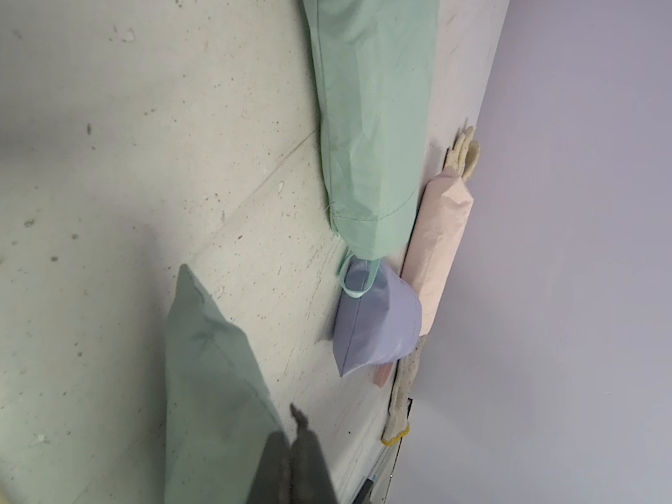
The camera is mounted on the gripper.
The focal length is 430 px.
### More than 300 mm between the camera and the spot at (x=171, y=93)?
no

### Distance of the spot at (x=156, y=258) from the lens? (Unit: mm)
143 mm

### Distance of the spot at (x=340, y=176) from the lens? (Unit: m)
0.220 m

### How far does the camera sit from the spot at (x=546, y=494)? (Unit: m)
0.787 m

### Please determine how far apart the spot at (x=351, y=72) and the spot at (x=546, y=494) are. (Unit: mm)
831 mm

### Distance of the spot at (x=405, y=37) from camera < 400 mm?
yes

